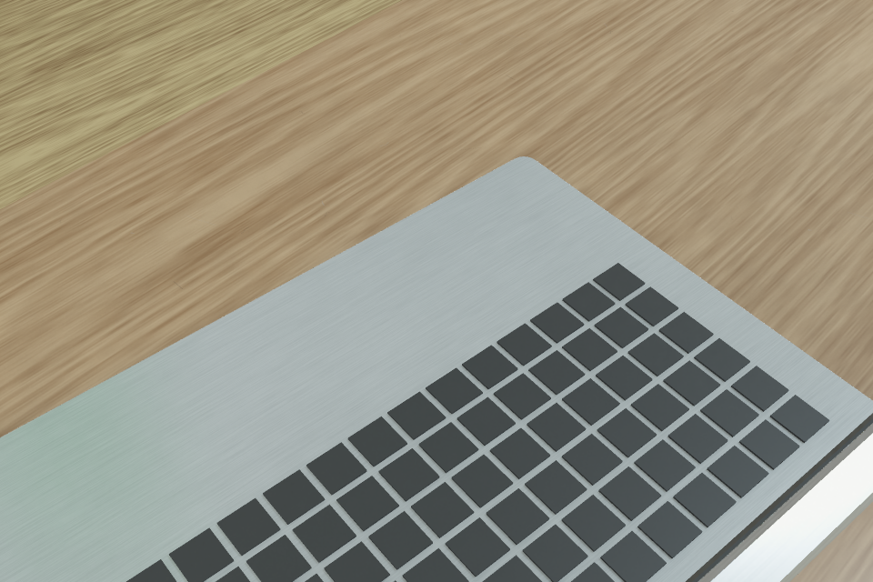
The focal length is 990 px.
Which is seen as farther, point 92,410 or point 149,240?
point 149,240

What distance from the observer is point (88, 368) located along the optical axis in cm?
41.1

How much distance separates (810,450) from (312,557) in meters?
0.190

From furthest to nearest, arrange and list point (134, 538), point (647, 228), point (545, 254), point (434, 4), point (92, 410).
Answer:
point (434, 4), point (647, 228), point (545, 254), point (92, 410), point (134, 538)

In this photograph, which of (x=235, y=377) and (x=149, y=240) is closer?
(x=235, y=377)

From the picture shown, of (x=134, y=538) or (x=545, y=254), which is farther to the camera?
(x=545, y=254)

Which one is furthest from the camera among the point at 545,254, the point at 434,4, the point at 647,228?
the point at 434,4

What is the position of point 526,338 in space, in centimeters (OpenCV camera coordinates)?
(3.7, 2.0, 40.9)

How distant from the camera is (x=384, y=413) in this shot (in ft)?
1.256

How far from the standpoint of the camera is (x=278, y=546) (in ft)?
1.122

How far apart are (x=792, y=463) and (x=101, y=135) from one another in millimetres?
1359

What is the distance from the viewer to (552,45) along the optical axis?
583mm

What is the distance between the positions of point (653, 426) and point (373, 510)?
11.3 centimetres

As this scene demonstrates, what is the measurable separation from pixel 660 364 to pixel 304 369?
0.144 meters

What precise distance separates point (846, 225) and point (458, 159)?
0.632ft

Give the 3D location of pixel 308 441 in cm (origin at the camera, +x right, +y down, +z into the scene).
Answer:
(-4.8, 5.7, 37.3)

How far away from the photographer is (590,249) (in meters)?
0.447

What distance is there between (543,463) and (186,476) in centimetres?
13.1

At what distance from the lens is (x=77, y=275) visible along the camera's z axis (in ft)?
1.471

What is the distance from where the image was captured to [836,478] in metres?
0.148

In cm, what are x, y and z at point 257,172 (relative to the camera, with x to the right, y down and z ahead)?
(-9.0, -6.0, 50.0)

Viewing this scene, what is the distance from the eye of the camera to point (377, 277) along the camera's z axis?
433mm

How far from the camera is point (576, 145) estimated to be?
518 mm
